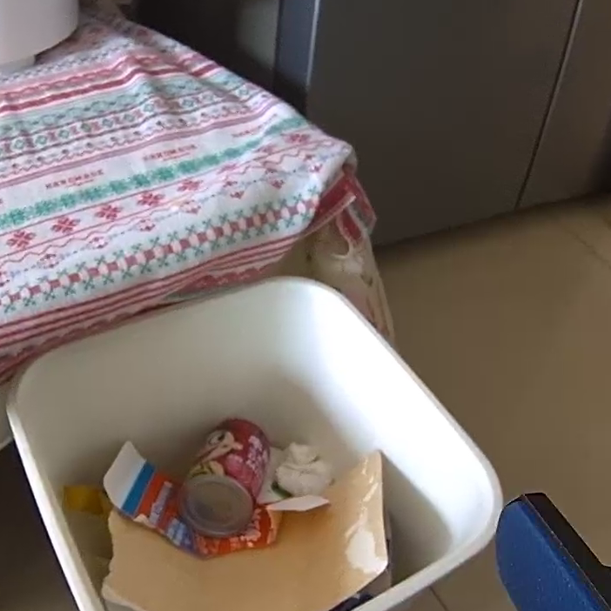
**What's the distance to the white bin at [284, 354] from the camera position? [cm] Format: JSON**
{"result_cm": 43.8}

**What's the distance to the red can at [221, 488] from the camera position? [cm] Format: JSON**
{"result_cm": 39.4}

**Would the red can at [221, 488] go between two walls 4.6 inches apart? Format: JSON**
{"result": true}

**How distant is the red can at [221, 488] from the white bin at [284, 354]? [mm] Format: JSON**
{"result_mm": 106}

